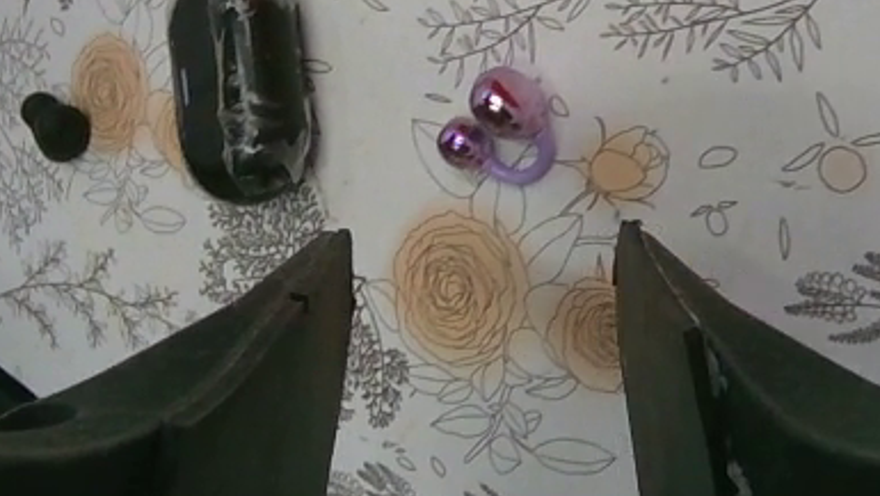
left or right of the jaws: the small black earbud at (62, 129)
Left
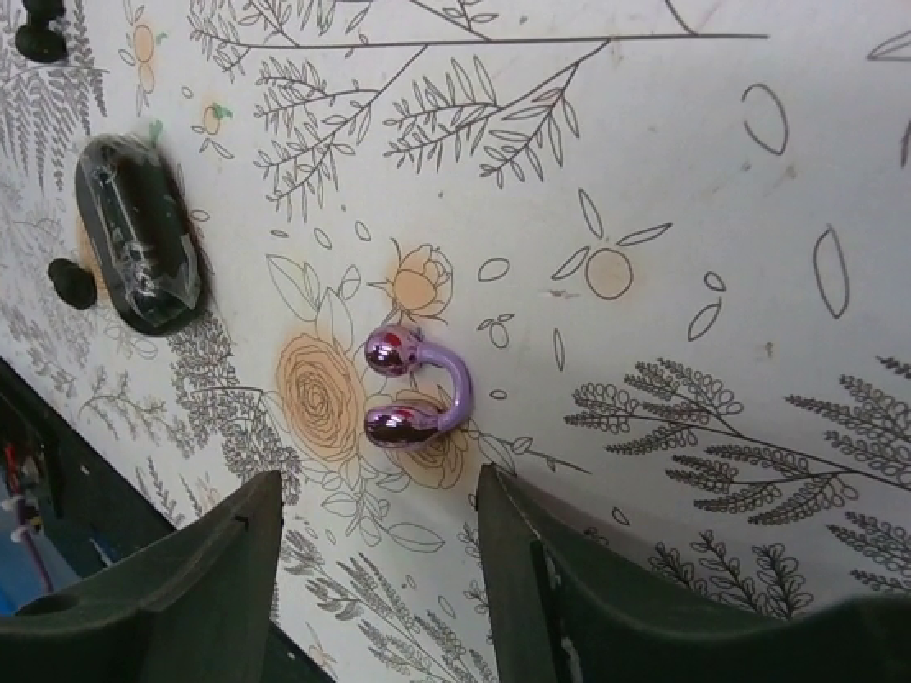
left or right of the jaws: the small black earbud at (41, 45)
Left
